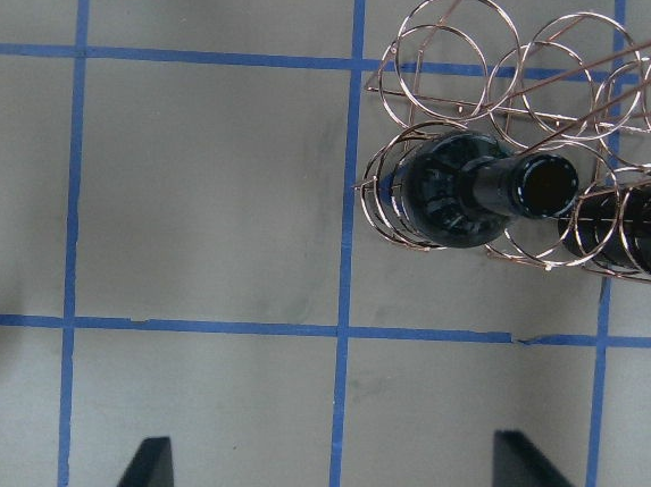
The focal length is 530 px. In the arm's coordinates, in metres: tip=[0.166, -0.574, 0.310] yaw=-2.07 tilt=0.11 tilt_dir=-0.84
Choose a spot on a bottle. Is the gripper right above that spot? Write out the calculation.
Bottle: pixel (462, 185)
Spot straight below the gripper: (292, 319)
Offset right in the picture ≈ 0.085 m
Offset up in the picture ≈ 0.093 m
Picture right, in the arm's axes = (cos(yaw), sin(yaw)) = (cos(-2.07), sin(-2.07)) = (-0.479, -0.878)
Picture up, in the arm's axes = (-sin(yaw), cos(yaw)) = (0.878, -0.479)
Move = offset right × picture right + offset up × picture up = 0.085 × (-0.479, -0.878) + 0.093 × (0.878, -0.479) = (0.041, -0.119) m
Target = tip + move = (0.166, -0.574) + (0.041, -0.119) = (0.207, -0.693) m
Distance to move = √(0.041² + (-0.119)²) = 0.126 m
Lined up (within 0.02 m)? 0.126 ≥ 0.02, so no
